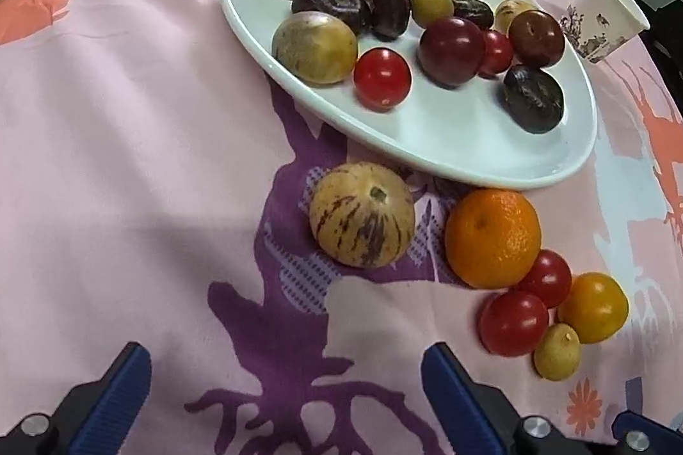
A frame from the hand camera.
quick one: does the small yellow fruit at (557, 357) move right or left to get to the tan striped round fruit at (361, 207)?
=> left
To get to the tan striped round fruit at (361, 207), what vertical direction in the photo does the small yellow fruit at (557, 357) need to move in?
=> up
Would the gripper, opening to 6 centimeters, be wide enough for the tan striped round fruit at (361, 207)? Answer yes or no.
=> yes
